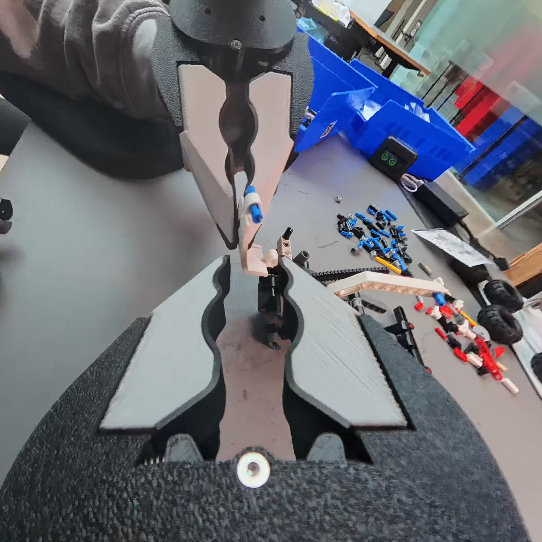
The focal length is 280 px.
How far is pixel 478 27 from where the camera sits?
4.397 m

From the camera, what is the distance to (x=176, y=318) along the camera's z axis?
9.1 centimetres

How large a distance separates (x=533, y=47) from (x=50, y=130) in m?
5.528

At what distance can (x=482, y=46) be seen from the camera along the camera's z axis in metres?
4.320

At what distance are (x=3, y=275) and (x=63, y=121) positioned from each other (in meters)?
0.159

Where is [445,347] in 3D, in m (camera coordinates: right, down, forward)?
(0.200, 0.090, 0.333)

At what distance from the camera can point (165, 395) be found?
0.066m

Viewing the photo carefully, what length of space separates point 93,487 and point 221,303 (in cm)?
6.2

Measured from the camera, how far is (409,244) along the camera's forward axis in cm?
46.3

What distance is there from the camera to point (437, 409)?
0.067 meters

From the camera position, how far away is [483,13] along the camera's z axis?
14.370 ft

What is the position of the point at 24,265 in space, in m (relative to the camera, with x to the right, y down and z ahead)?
(-0.158, -0.003, 0.174)

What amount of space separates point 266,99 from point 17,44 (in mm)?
240

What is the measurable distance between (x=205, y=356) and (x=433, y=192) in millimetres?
656

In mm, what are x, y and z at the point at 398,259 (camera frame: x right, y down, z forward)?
(175, -13, 402)

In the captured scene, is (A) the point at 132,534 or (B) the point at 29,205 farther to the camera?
(B) the point at 29,205

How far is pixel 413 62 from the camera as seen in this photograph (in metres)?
2.883

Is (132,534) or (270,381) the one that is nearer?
(132,534)

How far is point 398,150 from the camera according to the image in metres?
0.589

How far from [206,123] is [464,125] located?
5.705m
